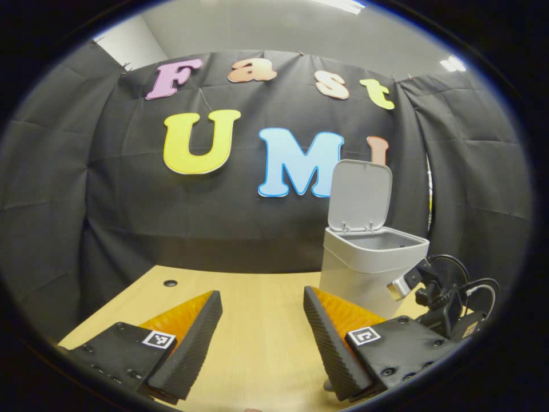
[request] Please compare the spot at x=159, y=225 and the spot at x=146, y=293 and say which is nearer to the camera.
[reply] spot at x=146, y=293
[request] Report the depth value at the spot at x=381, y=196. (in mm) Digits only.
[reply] 502
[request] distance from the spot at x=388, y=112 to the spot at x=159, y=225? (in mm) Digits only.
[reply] 1491
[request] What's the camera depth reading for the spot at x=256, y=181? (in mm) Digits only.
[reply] 745
